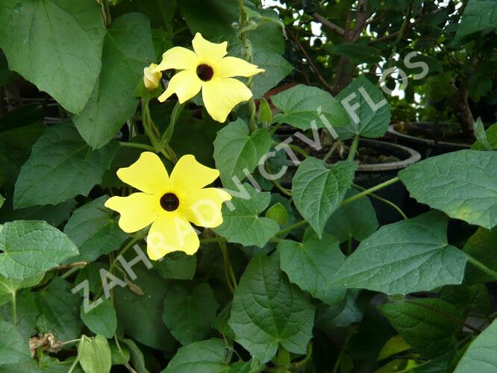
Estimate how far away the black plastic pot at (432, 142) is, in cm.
45.4
